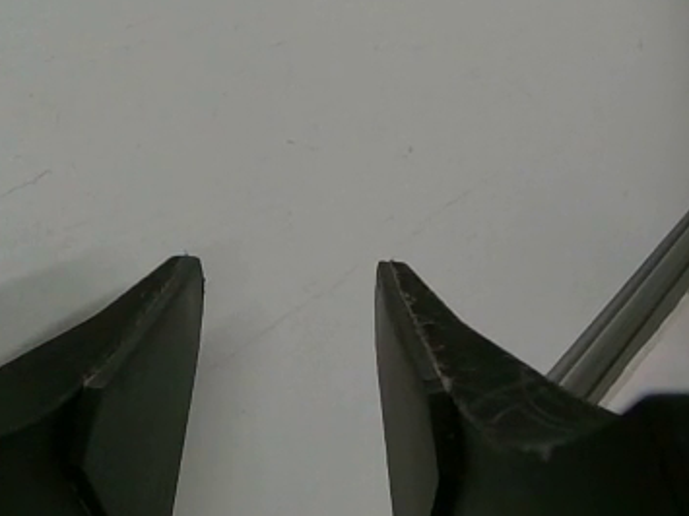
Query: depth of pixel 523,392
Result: 8.5 centimeters.
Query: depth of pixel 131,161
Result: 17.4 centimeters.
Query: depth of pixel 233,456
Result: 20.3 centimeters.
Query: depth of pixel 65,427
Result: 7.2 centimeters.
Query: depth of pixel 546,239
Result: 32.3 centimeters.
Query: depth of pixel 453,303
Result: 27.4 centimeters.
